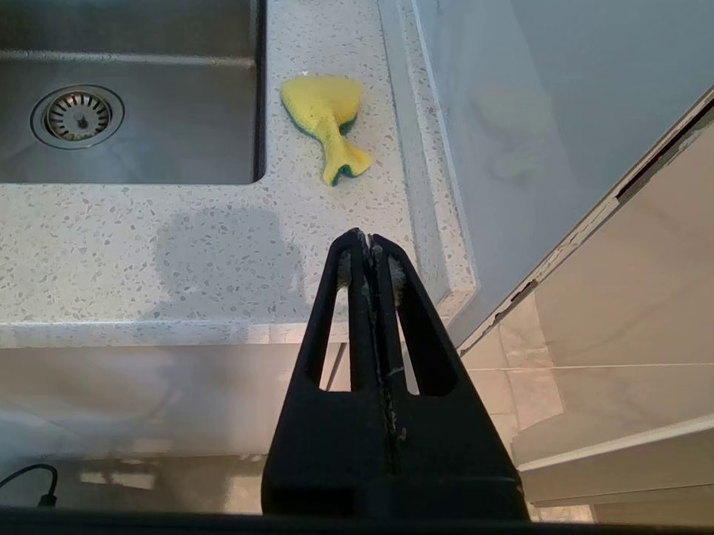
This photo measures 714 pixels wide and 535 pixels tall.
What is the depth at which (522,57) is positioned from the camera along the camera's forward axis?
0.229 metres

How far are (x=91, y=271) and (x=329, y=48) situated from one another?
26.7 centimetres

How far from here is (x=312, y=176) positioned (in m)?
0.340

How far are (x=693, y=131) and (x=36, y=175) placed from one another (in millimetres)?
621

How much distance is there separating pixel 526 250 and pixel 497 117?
0.074 metres

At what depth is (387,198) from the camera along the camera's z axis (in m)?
0.341

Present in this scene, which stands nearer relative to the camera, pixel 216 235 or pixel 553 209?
pixel 553 209

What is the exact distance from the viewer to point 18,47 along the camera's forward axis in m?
0.609

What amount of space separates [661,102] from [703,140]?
0.65 inches

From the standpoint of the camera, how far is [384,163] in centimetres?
35.5

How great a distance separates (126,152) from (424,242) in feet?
1.443

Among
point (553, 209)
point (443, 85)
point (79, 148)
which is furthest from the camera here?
point (79, 148)

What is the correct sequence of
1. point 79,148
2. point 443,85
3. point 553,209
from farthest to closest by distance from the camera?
1. point 79,148
2. point 443,85
3. point 553,209

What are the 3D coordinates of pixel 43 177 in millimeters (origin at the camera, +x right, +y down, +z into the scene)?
(-372, -107, 540)

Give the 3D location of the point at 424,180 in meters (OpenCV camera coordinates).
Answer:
(0.044, -0.056, 0.315)

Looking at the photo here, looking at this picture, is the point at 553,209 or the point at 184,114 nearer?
the point at 553,209

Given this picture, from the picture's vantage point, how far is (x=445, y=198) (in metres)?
0.300

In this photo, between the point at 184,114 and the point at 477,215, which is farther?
the point at 184,114

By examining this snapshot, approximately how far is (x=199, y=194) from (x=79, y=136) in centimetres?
37.2

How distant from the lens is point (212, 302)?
0.284 metres

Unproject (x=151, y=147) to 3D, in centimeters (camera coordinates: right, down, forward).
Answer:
(-25.8, -15.1, 58.5)

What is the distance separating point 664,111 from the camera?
0.153 m

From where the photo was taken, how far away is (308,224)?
0.320 metres
